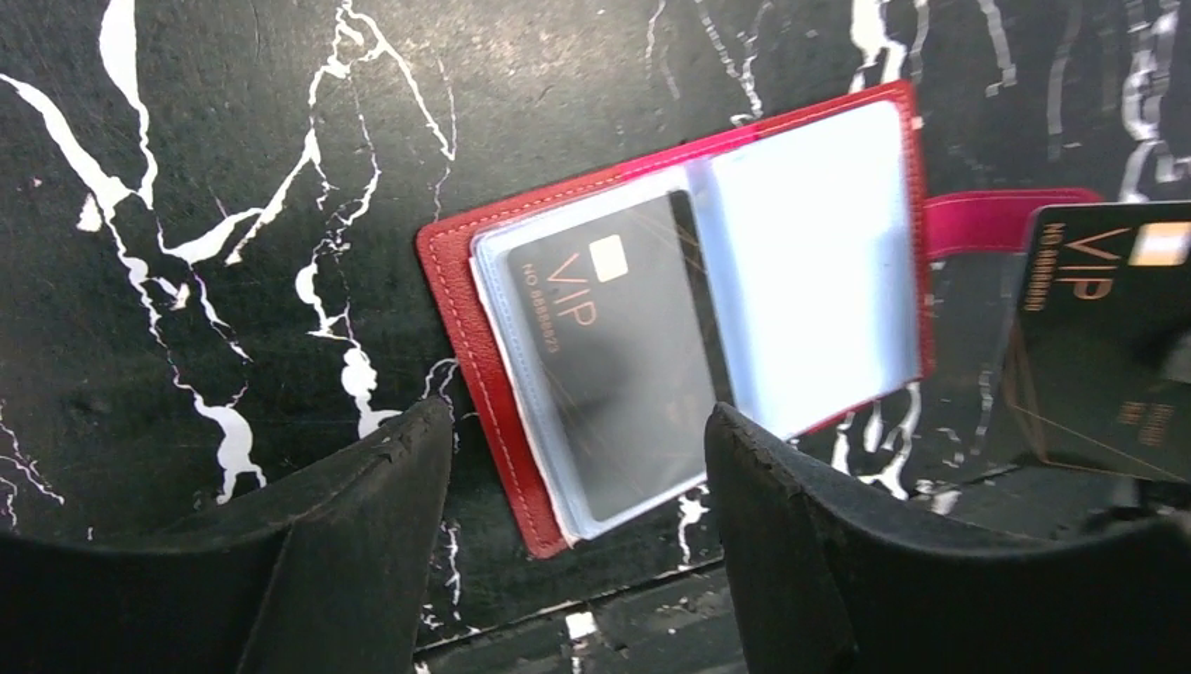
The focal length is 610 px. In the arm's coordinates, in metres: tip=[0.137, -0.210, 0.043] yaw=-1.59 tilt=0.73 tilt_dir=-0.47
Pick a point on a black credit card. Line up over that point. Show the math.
Black credit card: at (614, 295)
Spot straight below the gripper: (551, 393)
Gap right in the picture: about 0.017 m
Gap up in the picture: about 0.026 m
Picture right, in the arm's axes = (cos(yaw), sin(yaw)) = (cos(-1.59), sin(-1.59)) = (-0.019, -1.000)
Picture up, in the arm's axes = (-sin(yaw), cos(yaw)) = (1.000, -0.019)
Move = gap right * picture right + gap up * picture up = 0.017 * (-0.019, -1.000) + 0.026 * (1.000, -0.019) = (0.026, -0.017) m
Goal = tip + move = (0.137, -0.210) + (0.026, -0.017) = (0.163, -0.227) m
Length of the move = sqrt(0.026^2 + (-0.017)^2) = 0.031 m
Lined up before the move (within 0.02 m)? 0.031 >= 0.02, so no
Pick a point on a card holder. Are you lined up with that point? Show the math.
Card holder: at (799, 188)
Spot straight below the gripper: (551, 393)
Gap right in the picture: about 0.076 m
Gap up in the picture: about 0.054 m
Picture right, in the arm's axes = (cos(yaw), sin(yaw)) = (cos(-1.59), sin(-1.59)) = (-0.019, -1.000)
Picture up, in the arm's axes = (-sin(yaw), cos(yaw)) = (1.000, -0.019)
Move = gap right * picture right + gap up * picture up = 0.076 * (-0.019, -1.000) + 0.054 * (1.000, -0.019) = (0.053, -0.077) m
Goal = tip + move = (0.137, -0.210) + (0.053, -0.077) = (0.190, -0.287) m
Length of the move = sqrt(0.053^2 + (-0.077)^2) = 0.093 m
Lined up (within 0.02 m)? 0.093 >= 0.02, so no
